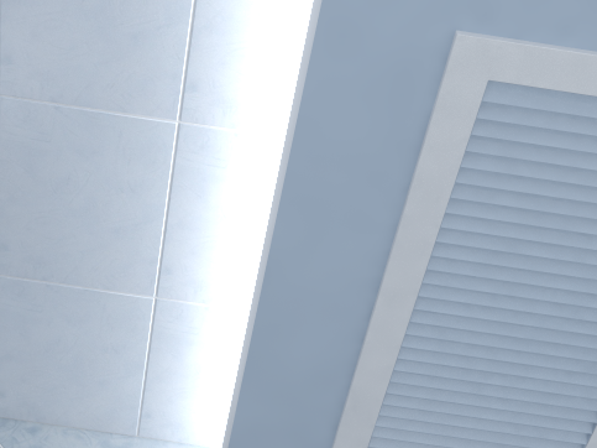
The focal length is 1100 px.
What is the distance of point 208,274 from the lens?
1.69 meters

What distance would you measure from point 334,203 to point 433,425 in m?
0.42

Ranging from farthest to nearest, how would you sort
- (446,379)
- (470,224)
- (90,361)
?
(90,361)
(446,379)
(470,224)

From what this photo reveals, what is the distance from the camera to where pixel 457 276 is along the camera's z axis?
142 cm

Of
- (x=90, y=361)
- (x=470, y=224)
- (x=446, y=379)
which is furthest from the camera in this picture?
(x=90, y=361)

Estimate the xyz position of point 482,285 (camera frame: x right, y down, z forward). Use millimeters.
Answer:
(234, 78, 1426)

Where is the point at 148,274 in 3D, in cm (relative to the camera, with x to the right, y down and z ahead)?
(-23, 8, 169)

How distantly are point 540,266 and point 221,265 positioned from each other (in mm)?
501

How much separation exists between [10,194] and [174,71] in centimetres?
33

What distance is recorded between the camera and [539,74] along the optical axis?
1.23 meters

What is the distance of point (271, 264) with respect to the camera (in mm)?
1413

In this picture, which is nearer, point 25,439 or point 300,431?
point 300,431

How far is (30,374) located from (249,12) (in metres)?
0.78

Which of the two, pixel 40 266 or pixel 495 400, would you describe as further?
pixel 40 266

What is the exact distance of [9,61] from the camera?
4.78 ft

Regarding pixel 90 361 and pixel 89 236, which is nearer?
pixel 89 236

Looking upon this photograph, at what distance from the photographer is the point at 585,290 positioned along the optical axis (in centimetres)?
143

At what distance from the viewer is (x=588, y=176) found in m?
1.32

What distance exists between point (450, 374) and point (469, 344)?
57 mm

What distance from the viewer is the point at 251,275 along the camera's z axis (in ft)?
5.53

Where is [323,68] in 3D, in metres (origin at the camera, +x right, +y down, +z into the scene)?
(0.03, -0.17, 1.24)

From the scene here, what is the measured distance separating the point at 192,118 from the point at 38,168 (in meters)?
0.24

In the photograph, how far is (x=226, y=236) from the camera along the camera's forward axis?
1.64 m
